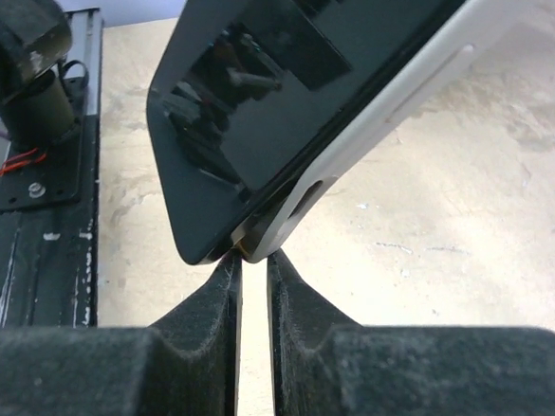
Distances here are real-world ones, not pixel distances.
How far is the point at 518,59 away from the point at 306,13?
21.41 inches

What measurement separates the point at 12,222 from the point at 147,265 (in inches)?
5.10

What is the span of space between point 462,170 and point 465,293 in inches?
5.22

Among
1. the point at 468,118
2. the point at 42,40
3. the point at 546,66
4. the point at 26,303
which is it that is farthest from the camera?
the point at 546,66

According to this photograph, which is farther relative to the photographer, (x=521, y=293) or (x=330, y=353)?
(x=521, y=293)

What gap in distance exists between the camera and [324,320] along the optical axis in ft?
0.269

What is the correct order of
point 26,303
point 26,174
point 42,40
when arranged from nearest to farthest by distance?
point 26,303 → point 42,40 → point 26,174

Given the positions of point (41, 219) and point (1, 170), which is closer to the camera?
point (41, 219)

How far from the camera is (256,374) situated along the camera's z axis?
265 millimetres

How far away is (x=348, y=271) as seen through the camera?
31.6 cm

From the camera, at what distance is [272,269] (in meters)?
0.121

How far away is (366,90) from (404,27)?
0.010 metres

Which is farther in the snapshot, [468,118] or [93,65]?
[93,65]

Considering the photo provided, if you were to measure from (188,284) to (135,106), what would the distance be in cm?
24.3

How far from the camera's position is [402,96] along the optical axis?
67 mm

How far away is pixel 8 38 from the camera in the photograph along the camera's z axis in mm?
289

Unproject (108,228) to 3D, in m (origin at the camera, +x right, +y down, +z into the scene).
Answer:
(-0.143, 0.018, 0.342)

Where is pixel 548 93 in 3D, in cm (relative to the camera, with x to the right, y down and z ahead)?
(30.0, -12.7, 46.7)

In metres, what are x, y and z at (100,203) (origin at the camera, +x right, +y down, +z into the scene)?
(-0.158, -0.004, 0.360)

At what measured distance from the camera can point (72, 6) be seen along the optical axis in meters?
0.597

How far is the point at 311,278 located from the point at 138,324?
0.131m

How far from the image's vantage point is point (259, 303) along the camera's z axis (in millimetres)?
298

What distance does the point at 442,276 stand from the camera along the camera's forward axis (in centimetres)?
31.4
